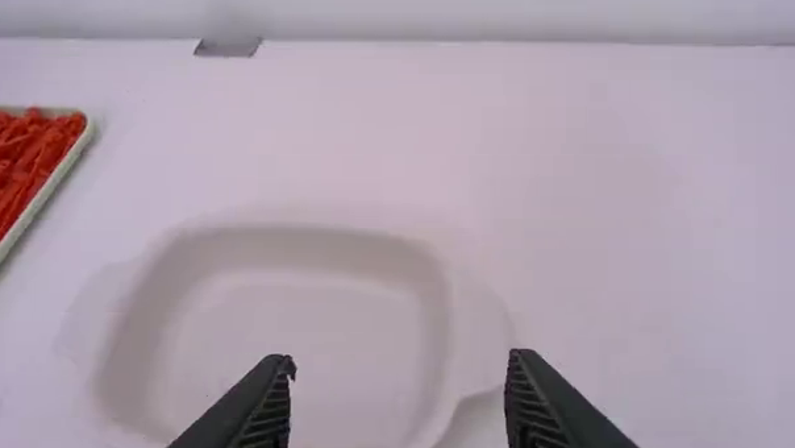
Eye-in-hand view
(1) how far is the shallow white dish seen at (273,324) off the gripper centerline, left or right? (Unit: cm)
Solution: Roughly 7.9 cm to the left.
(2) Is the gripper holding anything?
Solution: No, its fingers are open with nothing gripped between them.
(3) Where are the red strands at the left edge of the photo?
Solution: In a light-coloured tray
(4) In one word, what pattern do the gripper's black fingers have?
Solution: Ridged
